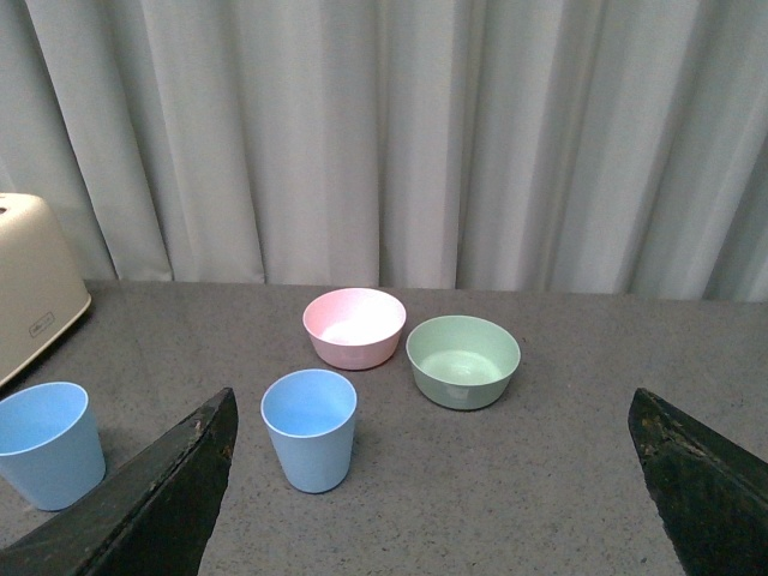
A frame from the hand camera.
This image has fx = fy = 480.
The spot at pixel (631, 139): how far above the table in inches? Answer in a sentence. It's 8.7 in up.
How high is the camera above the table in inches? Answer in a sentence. It's 13.5 in up.
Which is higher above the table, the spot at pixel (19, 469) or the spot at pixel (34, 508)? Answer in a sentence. The spot at pixel (19, 469) is higher.
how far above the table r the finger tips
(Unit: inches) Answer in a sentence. The tips are 10.8 in up.
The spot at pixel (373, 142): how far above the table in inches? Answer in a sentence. Its height is 8.3 in.
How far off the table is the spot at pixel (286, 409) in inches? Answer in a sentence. Its height is 2.3 in.
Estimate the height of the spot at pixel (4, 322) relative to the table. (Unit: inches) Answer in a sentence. Its height is 2.9 in.
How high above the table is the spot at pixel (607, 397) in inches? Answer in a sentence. It's 0.0 in up.
